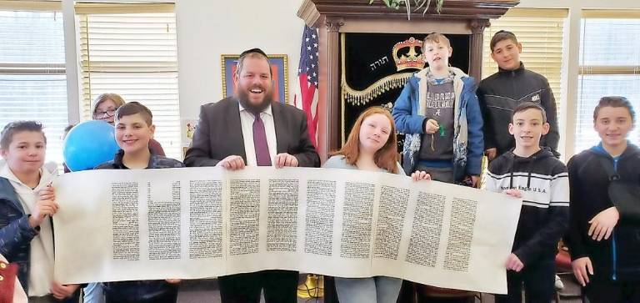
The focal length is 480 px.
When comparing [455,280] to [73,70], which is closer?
[455,280]

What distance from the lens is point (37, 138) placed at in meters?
1.96

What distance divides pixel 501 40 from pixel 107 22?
9.91ft

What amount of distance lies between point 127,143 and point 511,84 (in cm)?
207

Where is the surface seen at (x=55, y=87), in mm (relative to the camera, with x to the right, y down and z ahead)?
(-2176, -528, 3916)

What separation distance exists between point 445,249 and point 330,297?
830 millimetres

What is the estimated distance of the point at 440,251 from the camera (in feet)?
6.87

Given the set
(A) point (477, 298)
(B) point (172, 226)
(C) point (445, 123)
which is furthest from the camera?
(A) point (477, 298)

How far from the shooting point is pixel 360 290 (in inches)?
83.0

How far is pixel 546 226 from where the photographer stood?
2.08 metres

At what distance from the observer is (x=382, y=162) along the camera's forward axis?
2176 mm

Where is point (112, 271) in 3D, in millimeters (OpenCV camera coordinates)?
(-862, 498, 1975)

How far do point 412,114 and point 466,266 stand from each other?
88 centimetres

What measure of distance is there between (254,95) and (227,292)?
90cm

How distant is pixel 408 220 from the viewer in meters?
2.10

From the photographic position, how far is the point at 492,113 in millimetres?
2740

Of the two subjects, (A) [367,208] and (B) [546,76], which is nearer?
(A) [367,208]

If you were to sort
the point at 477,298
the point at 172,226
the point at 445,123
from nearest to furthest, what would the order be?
the point at 172,226
the point at 445,123
the point at 477,298

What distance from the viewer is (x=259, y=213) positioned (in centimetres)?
209

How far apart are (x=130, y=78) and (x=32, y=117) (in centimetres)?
87

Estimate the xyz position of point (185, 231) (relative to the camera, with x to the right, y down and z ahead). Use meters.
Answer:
(-0.57, 0.34, 2.03)

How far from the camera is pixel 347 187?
2.08m

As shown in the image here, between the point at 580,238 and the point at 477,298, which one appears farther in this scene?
the point at 477,298
